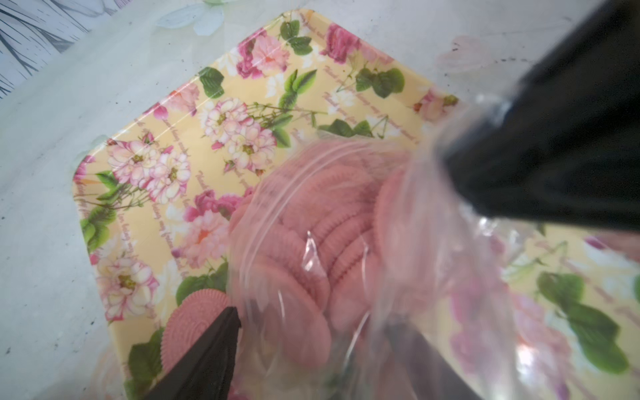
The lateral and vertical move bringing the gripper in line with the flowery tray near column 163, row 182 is 106mm left and 23mm up.
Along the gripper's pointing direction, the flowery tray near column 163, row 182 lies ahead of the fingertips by 82mm.
